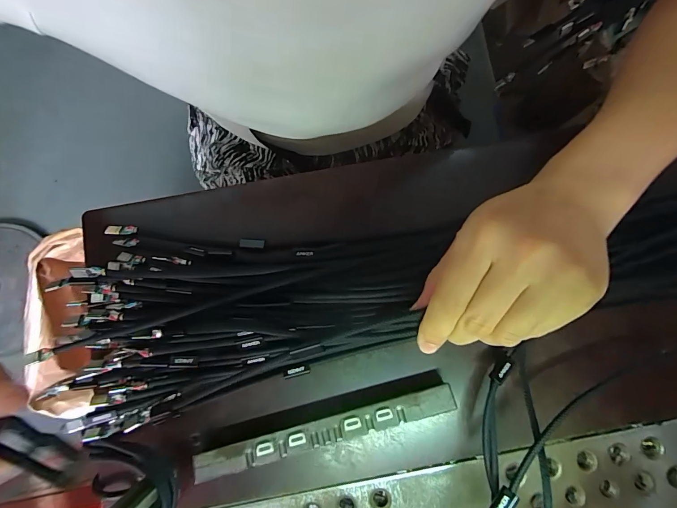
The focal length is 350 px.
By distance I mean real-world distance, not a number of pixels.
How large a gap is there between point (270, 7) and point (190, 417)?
10.47 inches

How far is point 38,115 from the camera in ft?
3.757

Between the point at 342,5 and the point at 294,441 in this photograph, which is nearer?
the point at 342,5

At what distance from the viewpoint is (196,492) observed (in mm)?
245

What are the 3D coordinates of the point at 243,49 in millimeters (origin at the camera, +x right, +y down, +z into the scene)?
(-52, -111, 192)

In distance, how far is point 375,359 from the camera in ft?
0.852

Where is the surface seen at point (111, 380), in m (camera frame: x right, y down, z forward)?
(-0.160, 0.089, 0.249)

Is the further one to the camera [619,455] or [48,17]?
[619,455]

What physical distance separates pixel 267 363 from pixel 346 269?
85 millimetres

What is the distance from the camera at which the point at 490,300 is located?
17.8 cm

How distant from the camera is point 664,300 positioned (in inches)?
11.00

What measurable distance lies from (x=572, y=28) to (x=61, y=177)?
4.822 feet

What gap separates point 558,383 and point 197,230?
0.951ft

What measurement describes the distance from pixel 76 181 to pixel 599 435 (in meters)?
1.566

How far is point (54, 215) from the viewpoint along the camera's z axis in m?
1.196

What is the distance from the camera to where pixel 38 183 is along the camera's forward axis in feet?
3.768

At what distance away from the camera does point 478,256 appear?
0.175m

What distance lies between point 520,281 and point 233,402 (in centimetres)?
21.1

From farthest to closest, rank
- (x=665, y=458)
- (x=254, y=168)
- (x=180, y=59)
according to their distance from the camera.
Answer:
1. (x=254, y=168)
2. (x=665, y=458)
3. (x=180, y=59)

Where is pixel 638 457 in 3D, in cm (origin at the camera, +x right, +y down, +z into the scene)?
(21.2, 14.4, 24.9)

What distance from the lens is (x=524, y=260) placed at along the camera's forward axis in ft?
0.546

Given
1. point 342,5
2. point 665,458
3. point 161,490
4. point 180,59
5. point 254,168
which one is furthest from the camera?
point 254,168

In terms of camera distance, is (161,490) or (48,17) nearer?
(48,17)
